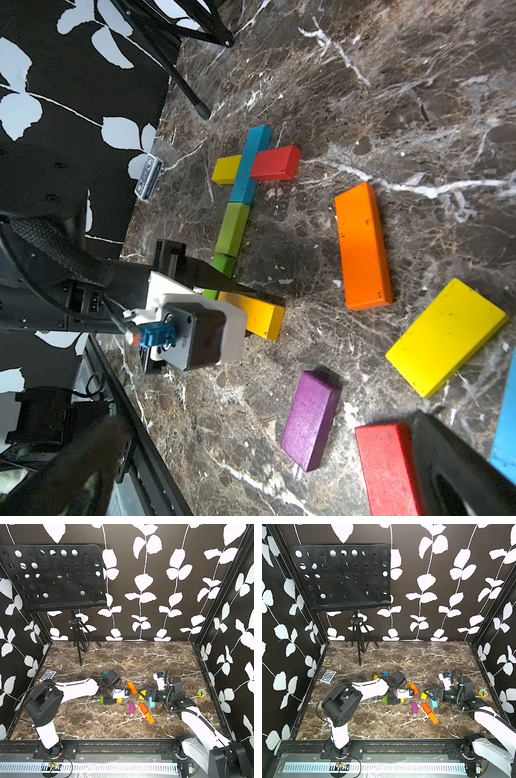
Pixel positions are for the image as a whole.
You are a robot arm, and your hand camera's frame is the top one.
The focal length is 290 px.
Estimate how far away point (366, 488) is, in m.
0.174
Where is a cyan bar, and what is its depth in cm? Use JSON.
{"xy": [248, 161], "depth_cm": 35.2}
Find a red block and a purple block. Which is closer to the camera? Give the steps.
Red block: at (385, 469), depth ≈ 16.9 cm
Purple block: at (310, 420), depth ≈ 21.1 cm
Compare the depths: 16.9 < 21.1
Answer: red block
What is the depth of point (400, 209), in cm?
21.3
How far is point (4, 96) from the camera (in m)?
0.575
